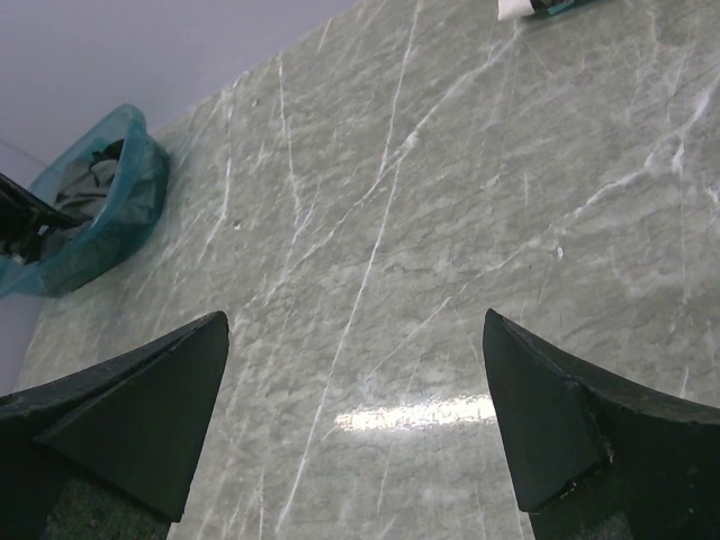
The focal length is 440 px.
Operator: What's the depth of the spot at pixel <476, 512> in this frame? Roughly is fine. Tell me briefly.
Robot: The depth of the spot at pixel <476, 512> is 27 centimeters.
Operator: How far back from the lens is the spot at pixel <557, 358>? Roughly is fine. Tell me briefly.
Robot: In camera coordinates, the spot at pixel <557, 358> has a depth of 10 centimeters.
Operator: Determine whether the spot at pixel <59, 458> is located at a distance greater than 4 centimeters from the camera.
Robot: yes
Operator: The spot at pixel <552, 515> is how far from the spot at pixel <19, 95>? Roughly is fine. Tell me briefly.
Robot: Going straight from the spot at pixel <19, 95> to the spot at pixel <552, 515> covers 94 centimeters.
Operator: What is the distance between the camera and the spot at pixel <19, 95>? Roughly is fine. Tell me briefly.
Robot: Seen from the camera, the spot at pixel <19, 95> lies at a depth of 72 centimeters.
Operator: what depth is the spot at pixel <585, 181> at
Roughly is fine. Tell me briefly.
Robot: The spot at pixel <585, 181> appears at a camera distance of 31 centimeters.
